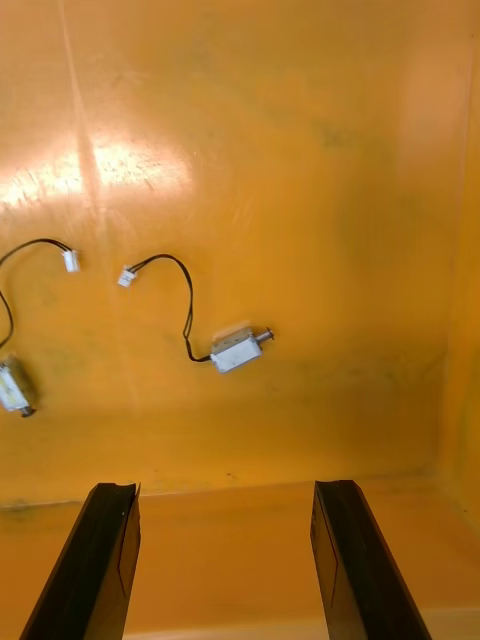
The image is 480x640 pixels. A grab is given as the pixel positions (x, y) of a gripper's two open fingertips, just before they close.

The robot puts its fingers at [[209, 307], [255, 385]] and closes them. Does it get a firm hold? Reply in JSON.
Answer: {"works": true}

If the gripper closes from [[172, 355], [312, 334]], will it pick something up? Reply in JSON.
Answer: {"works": true}

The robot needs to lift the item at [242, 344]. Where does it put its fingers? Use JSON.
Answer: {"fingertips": [[223, 312], [259, 373]]}

